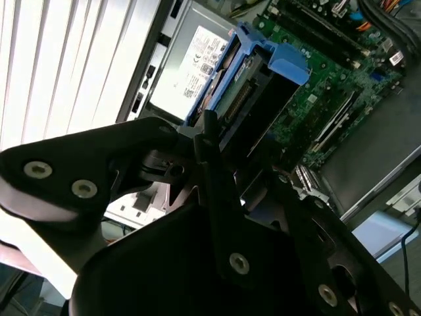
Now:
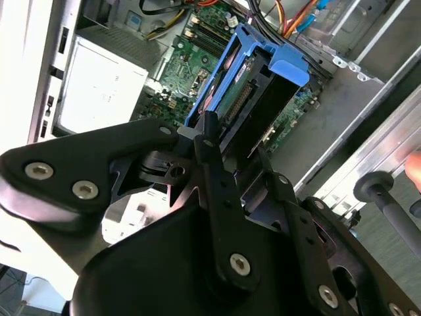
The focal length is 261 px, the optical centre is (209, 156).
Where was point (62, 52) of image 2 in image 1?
[174, 16]
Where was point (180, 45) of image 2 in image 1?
[261, 25]
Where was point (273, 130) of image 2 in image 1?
[347, 117]
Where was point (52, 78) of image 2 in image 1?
[157, 45]
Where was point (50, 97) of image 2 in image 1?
[151, 67]
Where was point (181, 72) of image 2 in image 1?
hidden
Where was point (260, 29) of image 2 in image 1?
[359, 4]
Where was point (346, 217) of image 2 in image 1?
[407, 214]
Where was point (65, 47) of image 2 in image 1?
[179, 11]
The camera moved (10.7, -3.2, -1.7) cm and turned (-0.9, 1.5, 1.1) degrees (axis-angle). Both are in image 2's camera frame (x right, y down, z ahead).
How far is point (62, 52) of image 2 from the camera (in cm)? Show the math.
Same point in image 1: (174, 16)
Lens distortion: small
Corrected for the turn = (174, 16) rotated by (0.9, -1.5, -1.1) degrees = (164, 11)
Disparity in x = 164 - 62 = 102 px
Pixels from centre = 164 - 209 = -45 px
Depth = (focal length * move right - pixels from centre * move ahead) / disparity = (261 * 10.7 - (-45) * (-1.7)) / 102 = (2792.7 - 76.5) / 102 = 2716.2 / 102 = 26.6 cm
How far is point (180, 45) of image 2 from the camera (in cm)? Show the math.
Same point in image 1: (261, 25)
Lens distortion: small
Corrected for the turn = (261, 25) rotated by (0.9, -1.5, -1.1) degrees = (252, 20)
Disparity in x = 252 - 180 = 72 px
Pixels from centre = 252 - 209 = 43 px
Depth = (focal length * move right - pixels from centre * move ahead) / disparity = (261 * 10.7 - 43 * (-1.7)) / 72 = (2792.7 - (-73.1)) / 72 = 2865.8 / 72 = 39.8 cm
